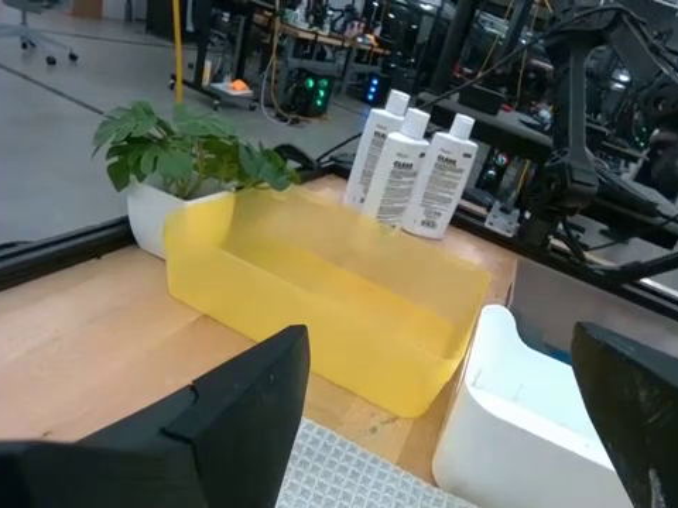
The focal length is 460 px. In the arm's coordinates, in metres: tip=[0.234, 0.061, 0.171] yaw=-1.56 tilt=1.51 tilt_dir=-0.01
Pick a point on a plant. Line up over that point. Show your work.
Plant: at (181, 148)
Going straight down, the gripper lands: below the image
Offset right in the image ≈ -0.168 m
Offset up in the image ≈ 0.268 m
Image right, in the arm's axes = (cos(yaw), sin(yaw)) = (cos(-1.56), sin(-1.56)) = (0.011, -1.000)
Image up, in the arm's axes = (-sin(yaw), cos(yaw)) = (1.000, 0.011)
Move = offset right × image right + offset up × image up = -0.168 × (0.011, -1.000) + 0.268 × (1.000, 0.011) = (0.266, 0.171) m
Target = tip + move = (0.234, 0.061) + (0.266, 0.171) = (0.500, 0.232) m
Length of the move = √(0.266² + 0.171²) = 0.316 m
Already lined up (within 0.02 m)? 0.316 ≥ 0.02, so no
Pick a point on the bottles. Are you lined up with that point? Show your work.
Bottles: at (413, 160)
Going straight down, the gripper lands: below the image
Offset right in the image ≈ 0.025 m
Offset up in the image ≈ 0.433 m
Image right, in the arm's axes = (cos(yaw), sin(yaw)) = (cos(-1.56), sin(-1.56)) = (0.011, -1.000)
Image up, in the arm's axes = (-sin(yaw), cos(yaw)) = (1.000, 0.011)
Move = offset right × image right + offset up × image up = 0.025 × (0.011, -1.000) + 0.433 × (1.000, 0.011) = (0.433, -0.020) m
Target = tip + move = (0.234, 0.061) + (0.433, -0.020) = (0.667, 0.041) m
Length of the move = √(0.433² + (-0.020)²) = 0.433 m
Lined up (within 0.02 m)? 0.433 ≥ 0.02, so no
